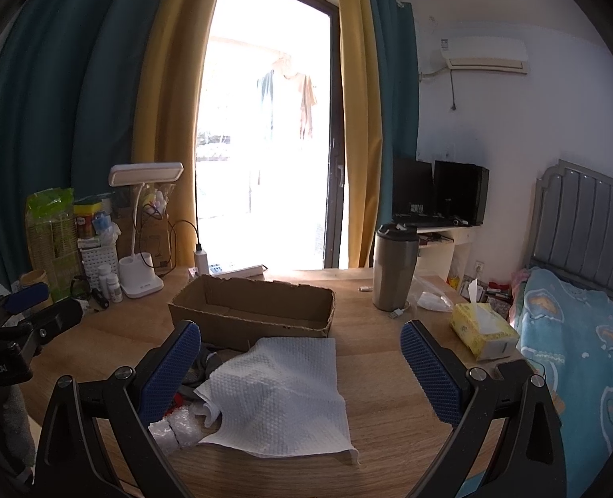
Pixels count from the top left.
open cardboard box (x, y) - column 254, row 308
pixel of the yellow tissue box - column 483, row 332
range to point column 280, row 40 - 138.9 cm.
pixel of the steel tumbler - column 395, row 268
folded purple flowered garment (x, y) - Not in view.
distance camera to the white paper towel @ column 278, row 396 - 21.9 cm.
